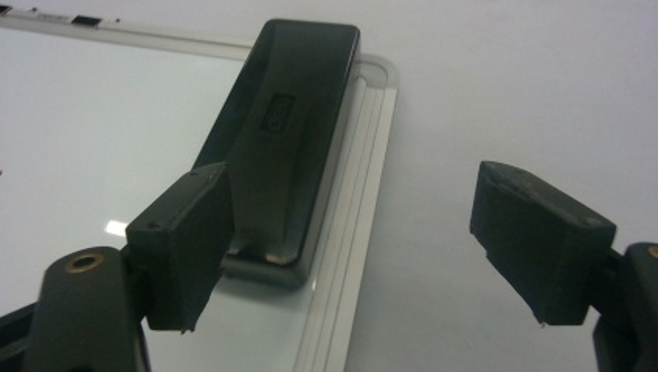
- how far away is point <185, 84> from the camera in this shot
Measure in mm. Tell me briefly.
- The depth is 193 millimeters.
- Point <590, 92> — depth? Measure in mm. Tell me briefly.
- I'd estimate 192 millimeters.
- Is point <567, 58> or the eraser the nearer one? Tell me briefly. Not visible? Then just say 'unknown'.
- Going with the eraser.
